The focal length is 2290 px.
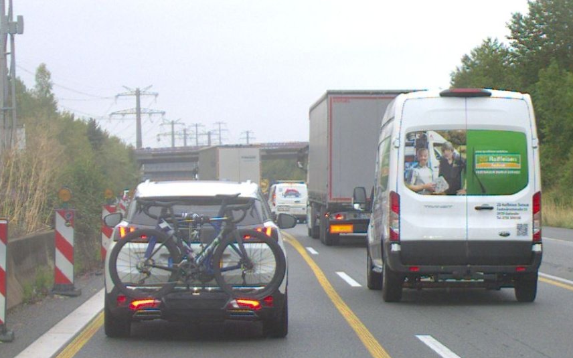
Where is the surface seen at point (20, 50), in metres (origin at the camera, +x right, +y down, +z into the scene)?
(-4.39, -2.11, 37.88)

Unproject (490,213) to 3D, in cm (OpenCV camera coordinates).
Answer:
(256, 44, 2881)

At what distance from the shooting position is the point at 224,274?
21299 millimetres

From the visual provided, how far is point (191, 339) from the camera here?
20911mm

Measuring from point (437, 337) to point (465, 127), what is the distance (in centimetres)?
629

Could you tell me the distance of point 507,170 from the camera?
2889 cm

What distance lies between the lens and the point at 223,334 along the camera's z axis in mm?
21058

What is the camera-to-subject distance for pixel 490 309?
92.5 ft

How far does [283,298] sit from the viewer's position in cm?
2152

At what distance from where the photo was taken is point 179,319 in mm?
21069

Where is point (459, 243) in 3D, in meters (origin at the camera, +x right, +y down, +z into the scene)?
(2.17, 0.81, 28.75)

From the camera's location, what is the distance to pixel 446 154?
94.8ft

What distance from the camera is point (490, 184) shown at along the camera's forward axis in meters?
28.9
